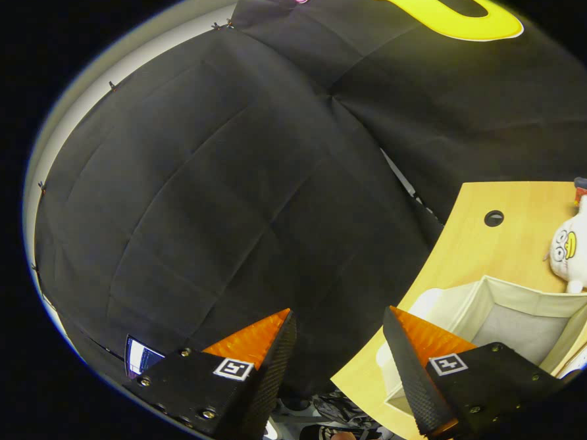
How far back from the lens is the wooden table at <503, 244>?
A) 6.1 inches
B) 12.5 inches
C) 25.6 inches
B) 12.5 inches
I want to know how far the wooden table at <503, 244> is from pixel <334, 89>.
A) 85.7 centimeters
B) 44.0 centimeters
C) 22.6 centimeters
A) 85.7 centimeters
